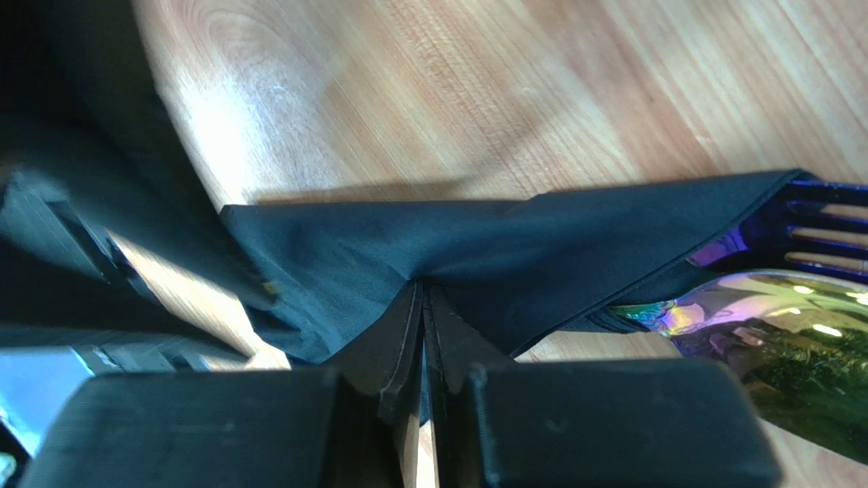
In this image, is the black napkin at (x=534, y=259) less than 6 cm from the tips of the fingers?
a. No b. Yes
b
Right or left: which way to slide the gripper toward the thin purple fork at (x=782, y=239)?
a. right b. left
a
